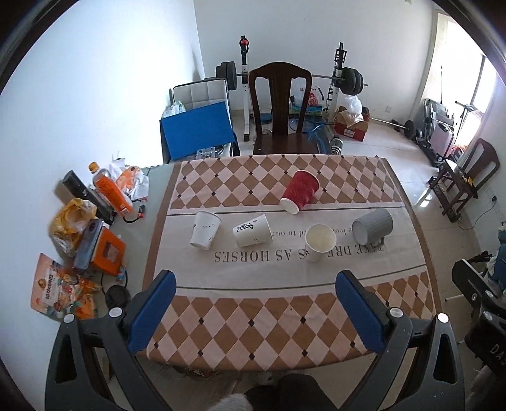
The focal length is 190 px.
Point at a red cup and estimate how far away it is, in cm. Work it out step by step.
Location: (304, 184)
Opposite edges: (287, 211), (311, 173)
Size in pixels = sqrt((311 - 287)^2 + (211 - 173)^2) = 45 px
Physical size ≈ 13.1 cm
Depth = focal length * physical size / size in pixels = 190 * 13.1 / 45 = 55.3 cm
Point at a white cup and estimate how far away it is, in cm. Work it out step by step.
Location: (206, 224)
Opposite edges: (198, 247), (210, 212)
Size in pixels = sqrt((210 - 198)^2 + (247 - 212)^2) = 37 px
Physical size ≈ 9.7 cm
Depth = focal length * physical size / size in pixels = 190 * 9.7 / 37 = 49.8 cm
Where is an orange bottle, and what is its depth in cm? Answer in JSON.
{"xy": [102, 181], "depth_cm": 44.9}
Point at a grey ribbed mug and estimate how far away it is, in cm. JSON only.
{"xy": [369, 229], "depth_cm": 44.1}
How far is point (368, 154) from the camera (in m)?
1.838
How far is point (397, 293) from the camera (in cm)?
40.5
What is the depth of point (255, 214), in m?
0.575
